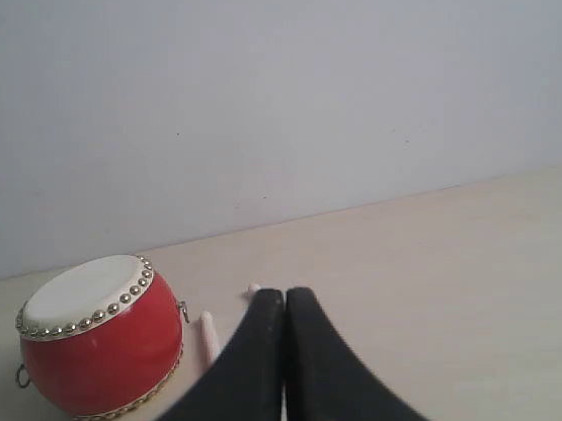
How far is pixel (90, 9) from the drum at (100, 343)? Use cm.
41.1cm.
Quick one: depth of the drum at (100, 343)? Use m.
0.418m.
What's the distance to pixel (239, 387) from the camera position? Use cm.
7.7cm.
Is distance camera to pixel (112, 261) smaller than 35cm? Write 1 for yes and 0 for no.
0
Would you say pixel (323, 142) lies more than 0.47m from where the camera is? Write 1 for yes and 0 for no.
1
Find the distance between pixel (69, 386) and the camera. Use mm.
429mm.
